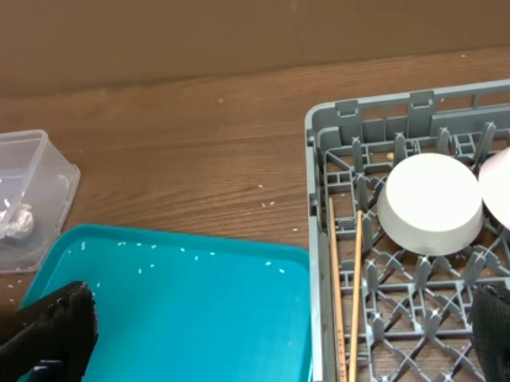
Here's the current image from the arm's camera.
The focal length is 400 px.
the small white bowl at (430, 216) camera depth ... 41.7 cm
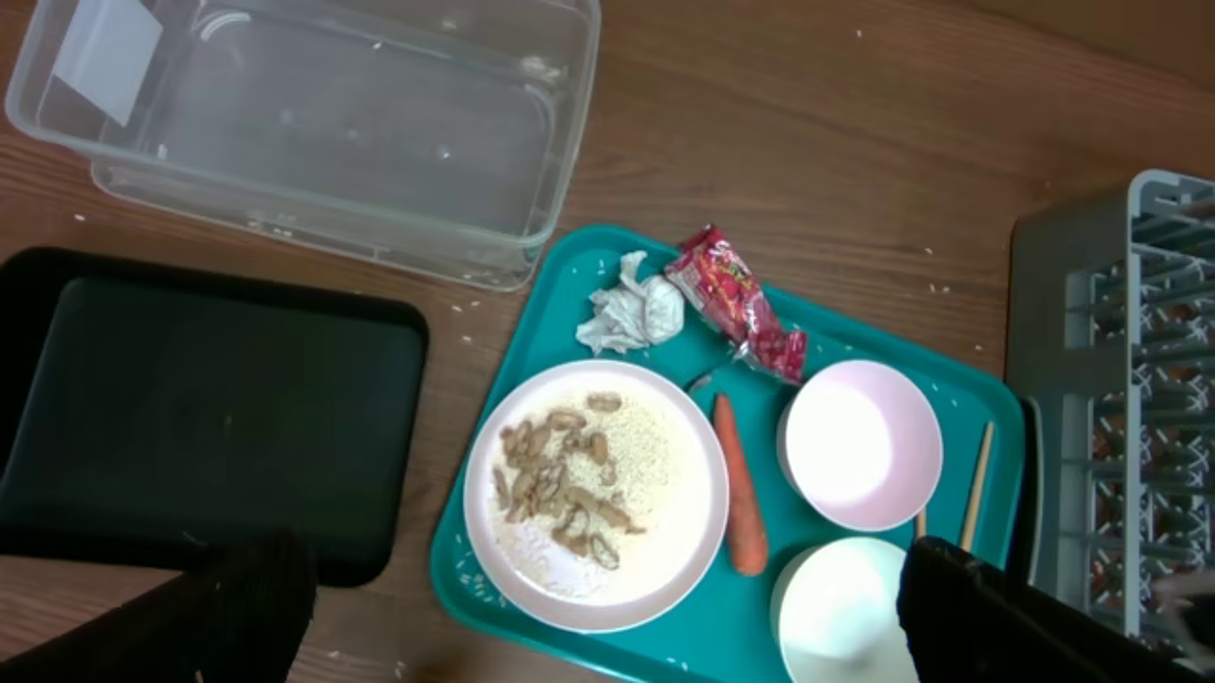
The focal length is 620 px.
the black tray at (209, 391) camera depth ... 42.1 cm
